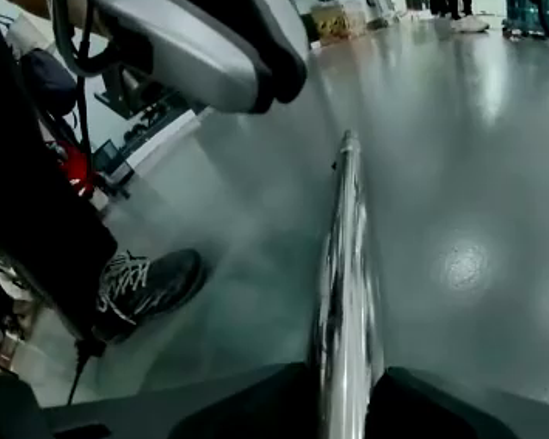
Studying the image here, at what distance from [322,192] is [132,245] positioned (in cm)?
57.5

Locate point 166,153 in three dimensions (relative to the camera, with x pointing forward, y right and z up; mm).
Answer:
(1373, -629, 380)

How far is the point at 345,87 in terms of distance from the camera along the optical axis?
2.537ft

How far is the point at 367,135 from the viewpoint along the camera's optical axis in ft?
1.466

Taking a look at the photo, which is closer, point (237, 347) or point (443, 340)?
point (443, 340)

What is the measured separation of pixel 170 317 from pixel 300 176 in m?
0.326

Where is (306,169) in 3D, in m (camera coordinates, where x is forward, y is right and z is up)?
(0.452, 0.060, 0.097)

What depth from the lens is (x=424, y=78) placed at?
23.01 inches

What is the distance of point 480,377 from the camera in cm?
10.4

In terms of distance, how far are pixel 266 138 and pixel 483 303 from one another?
26.12 inches

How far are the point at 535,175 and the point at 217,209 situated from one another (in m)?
0.564

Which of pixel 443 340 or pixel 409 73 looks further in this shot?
pixel 409 73

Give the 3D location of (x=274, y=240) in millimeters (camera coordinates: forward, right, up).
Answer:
(350, -1, -30)

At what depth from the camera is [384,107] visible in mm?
517

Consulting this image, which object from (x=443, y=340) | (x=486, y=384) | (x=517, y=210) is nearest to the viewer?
(x=486, y=384)

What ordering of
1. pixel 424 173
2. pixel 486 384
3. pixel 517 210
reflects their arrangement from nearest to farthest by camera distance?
pixel 486 384 < pixel 517 210 < pixel 424 173

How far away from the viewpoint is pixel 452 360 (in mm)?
126

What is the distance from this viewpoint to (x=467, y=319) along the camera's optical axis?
0.140m

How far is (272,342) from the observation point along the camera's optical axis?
232 millimetres

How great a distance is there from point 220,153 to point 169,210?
9.92 inches

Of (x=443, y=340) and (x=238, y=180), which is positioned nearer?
(x=443, y=340)

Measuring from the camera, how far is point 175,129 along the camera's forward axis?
1882 millimetres

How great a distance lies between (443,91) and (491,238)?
19.50 inches
